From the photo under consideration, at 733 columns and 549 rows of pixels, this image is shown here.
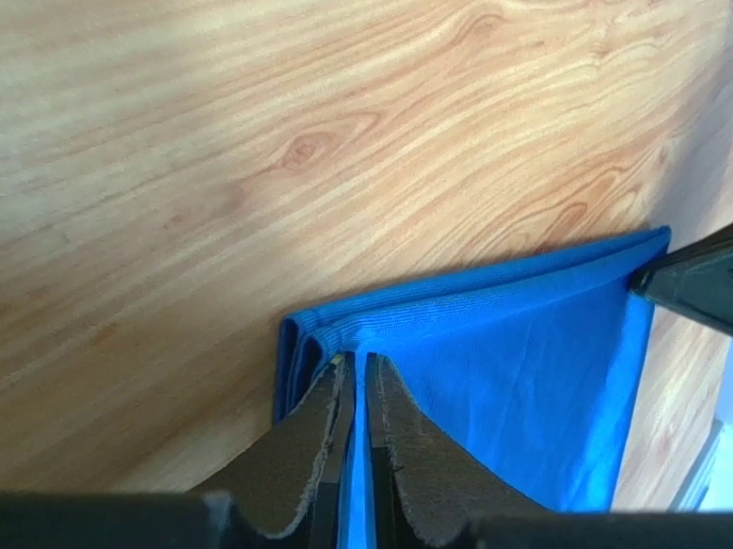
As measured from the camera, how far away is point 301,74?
12.4 centimetres

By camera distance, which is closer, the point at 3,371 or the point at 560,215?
the point at 3,371

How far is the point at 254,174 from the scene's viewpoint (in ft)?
0.40

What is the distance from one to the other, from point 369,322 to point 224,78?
0.216 feet

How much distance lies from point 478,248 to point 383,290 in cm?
4.4

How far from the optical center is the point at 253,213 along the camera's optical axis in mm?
124

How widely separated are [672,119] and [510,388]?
0.15 m

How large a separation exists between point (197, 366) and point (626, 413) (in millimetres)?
297

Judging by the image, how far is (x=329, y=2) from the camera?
124mm

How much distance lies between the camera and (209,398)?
12.8cm

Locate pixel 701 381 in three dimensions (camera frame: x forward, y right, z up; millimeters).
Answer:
(540, 262, -84)

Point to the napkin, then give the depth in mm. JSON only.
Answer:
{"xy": [535, 356], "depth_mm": 246}

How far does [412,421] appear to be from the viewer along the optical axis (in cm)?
10.3

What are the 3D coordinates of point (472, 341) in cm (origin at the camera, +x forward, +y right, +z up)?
(20.4, 3.1, -2.0)

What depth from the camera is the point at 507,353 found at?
22.7 centimetres

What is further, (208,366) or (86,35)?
(208,366)

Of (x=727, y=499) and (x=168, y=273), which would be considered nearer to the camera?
(x=168, y=273)

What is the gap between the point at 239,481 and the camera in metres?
0.08
